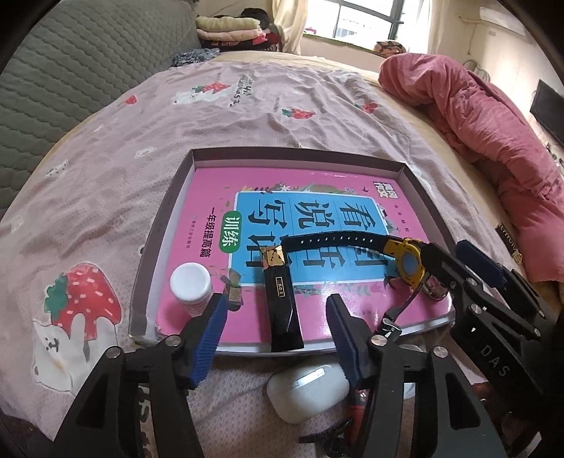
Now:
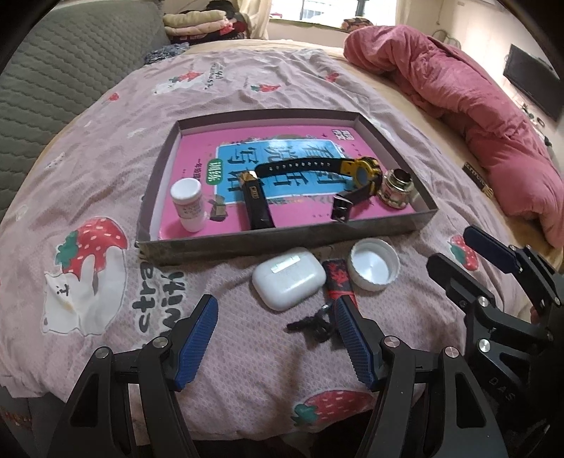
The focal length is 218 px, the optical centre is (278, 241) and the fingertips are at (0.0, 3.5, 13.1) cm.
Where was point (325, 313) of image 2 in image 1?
[342, 432]
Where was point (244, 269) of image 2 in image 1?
[258, 376]
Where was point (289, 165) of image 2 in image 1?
[325, 239]
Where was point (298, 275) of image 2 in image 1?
[320, 391]
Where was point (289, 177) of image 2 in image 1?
[322, 253]
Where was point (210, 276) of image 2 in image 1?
[218, 386]
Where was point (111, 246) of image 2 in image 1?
[101, 316]
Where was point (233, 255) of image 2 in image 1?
[247, 359]
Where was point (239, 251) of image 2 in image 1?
[255, 359]
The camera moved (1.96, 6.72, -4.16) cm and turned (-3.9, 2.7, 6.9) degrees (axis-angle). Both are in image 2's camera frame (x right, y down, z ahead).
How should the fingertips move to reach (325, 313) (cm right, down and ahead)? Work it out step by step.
In image 1: (342, 432)
Lens distortion: too large to triangulate
Depth by eye ≈ 15.8 cm
Right of the camera ≈ 3.6 cm
Down from the camera ≈ 5.5 cm
From the fingertips = (right, down, depth) − fingertips = (3.6, 5.5, 15.8) − (0.0, 3.5, 13.1) = (3.6, 2.0, 2.7) cm
If I closed now, would that point be between the fingertips? no
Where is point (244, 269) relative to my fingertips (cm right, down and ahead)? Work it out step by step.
In image 1: (258, 376)
Lens distortion: too large to triangulate
Depth by eye ≈ 18.6 cm
Right of the camera = (x − centre x) × depth ÷ focal length = (244 − 278) × 18.6 ÷ 218 = -2.9 cm
Down from the camera = (y − centre y) × depth ÷ focal length = (269 − 241) × 18.6 ÷ 218 = 2.4 cm
From the fingertips = (right, down, depth) − fingertips = (-2.9, 2.4, 18.6) − (0.0, 3.5, 13.1) = (-2.9, -1.1, 5.5) cm
If I closed now, would that point be between the fingertips? no
